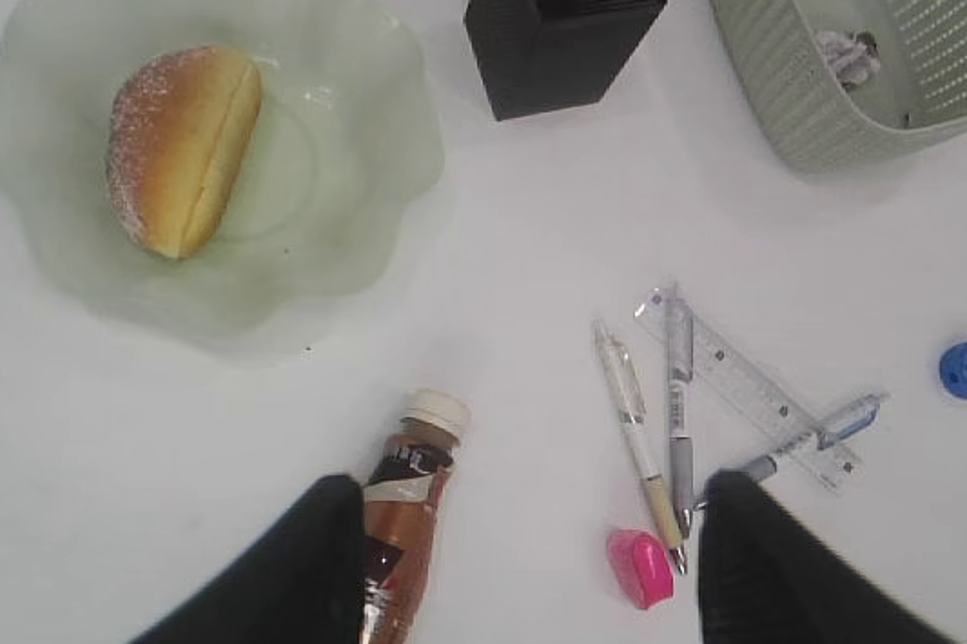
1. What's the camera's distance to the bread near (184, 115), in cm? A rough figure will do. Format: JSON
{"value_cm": 43}
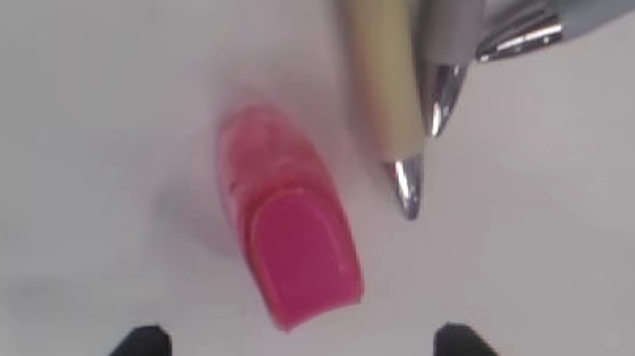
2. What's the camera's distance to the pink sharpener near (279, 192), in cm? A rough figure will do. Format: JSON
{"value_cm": 13}
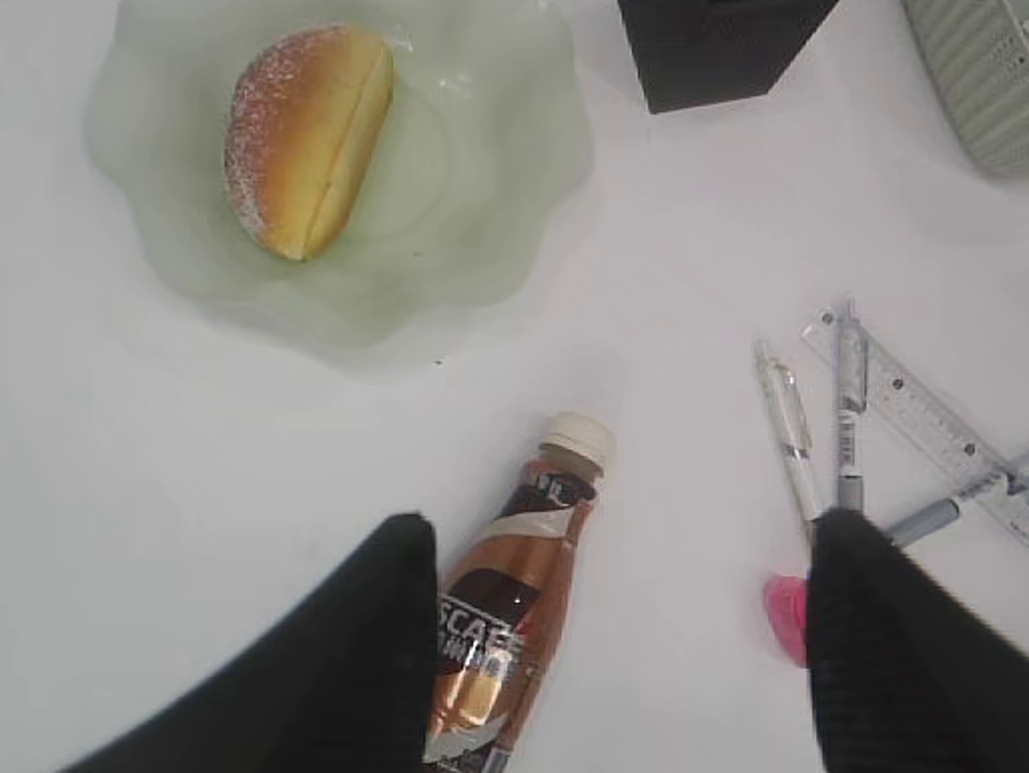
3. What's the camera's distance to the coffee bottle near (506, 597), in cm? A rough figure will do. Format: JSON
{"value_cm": 41}
